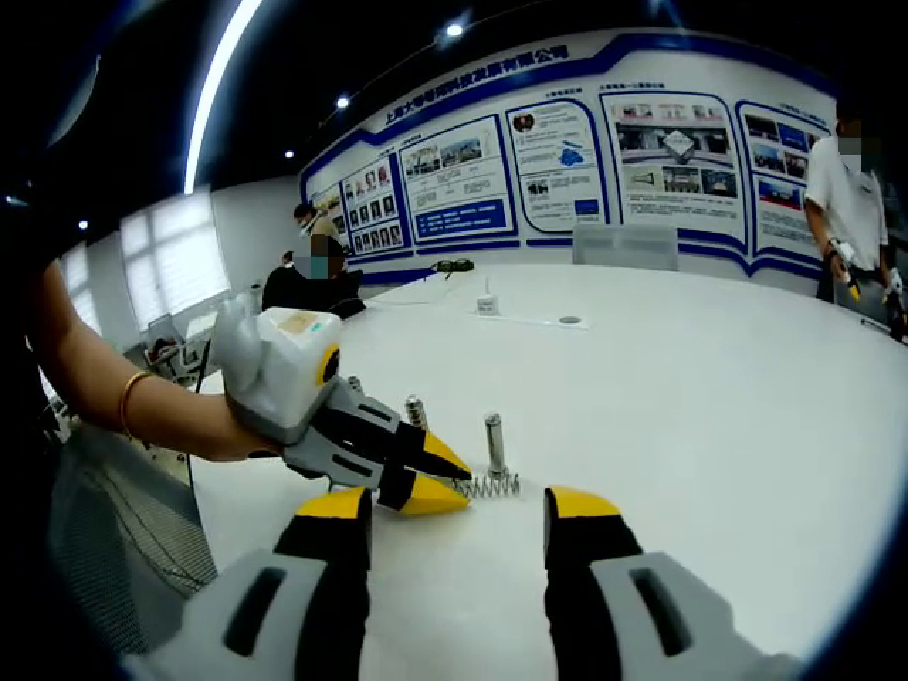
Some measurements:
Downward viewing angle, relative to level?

around 22 degrees

